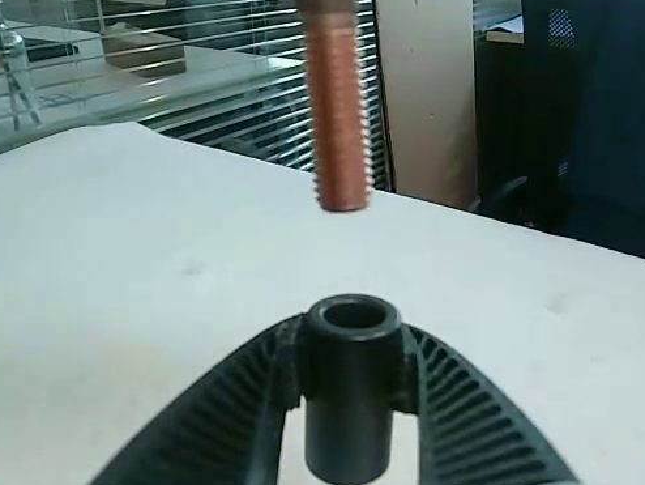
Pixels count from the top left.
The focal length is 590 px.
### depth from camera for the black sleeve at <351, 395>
12.1 centimetres

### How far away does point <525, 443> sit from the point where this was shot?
9.0 centimetres

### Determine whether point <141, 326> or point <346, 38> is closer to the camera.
Point <346, 38>

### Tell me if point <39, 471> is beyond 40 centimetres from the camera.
No

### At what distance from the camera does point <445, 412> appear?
9.8 centimetres

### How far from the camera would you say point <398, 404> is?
12.4 centimetres

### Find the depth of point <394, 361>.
12.2 centimetres

